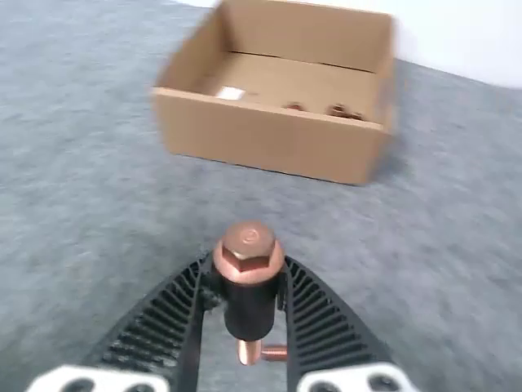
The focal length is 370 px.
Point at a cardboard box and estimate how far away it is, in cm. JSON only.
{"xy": [269, 142], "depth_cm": 30.3}
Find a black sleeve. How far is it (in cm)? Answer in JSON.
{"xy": [249, 314], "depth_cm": 12.4}
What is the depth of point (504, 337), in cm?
24.3
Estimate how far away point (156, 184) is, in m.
0.315
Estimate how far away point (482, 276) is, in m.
0.271
